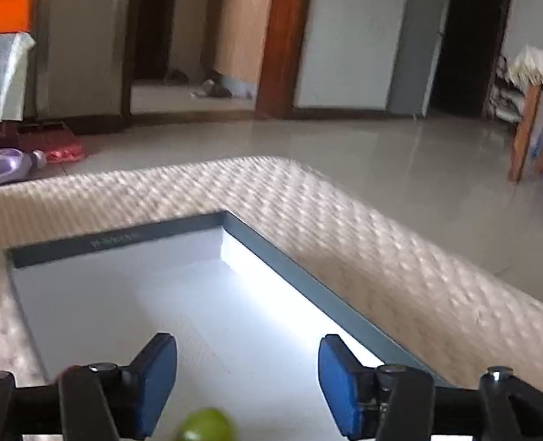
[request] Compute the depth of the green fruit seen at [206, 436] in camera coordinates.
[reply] 0.200 metres
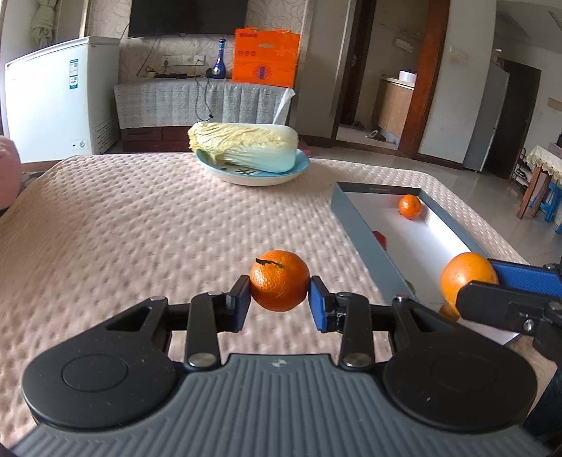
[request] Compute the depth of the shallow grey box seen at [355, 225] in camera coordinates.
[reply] 0.316 metres
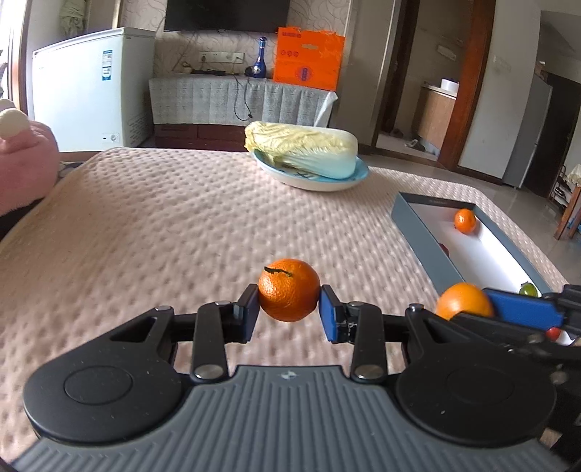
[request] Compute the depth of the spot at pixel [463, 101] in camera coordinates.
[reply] 2.033 metres
